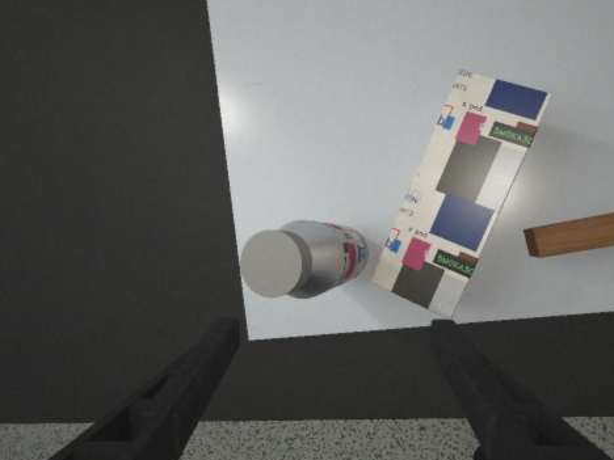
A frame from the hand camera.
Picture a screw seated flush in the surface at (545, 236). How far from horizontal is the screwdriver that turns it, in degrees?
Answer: 90
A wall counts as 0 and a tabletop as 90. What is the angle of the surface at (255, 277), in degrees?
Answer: 90
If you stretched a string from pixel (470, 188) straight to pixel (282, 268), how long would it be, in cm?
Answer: 11.8
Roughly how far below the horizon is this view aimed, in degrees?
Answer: 69
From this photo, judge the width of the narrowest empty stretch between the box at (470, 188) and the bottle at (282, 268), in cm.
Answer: 1.3
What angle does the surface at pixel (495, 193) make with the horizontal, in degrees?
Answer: 0
